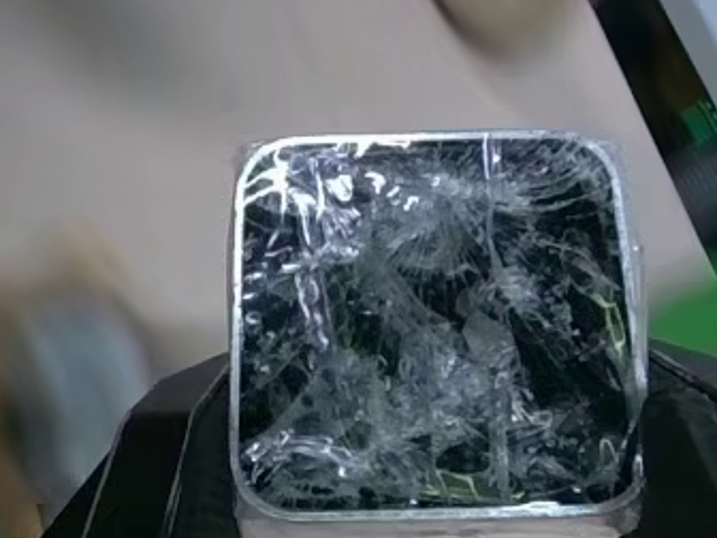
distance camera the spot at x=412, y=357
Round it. roughly 0.08 metres
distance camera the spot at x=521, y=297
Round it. roughly 0.09 metres
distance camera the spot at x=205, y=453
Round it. roughly 0.08 metres
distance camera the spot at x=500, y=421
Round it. roughly 0.08 metres
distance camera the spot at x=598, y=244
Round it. roughly 0.09 metres
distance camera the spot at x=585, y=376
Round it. roughly 0.08 metres
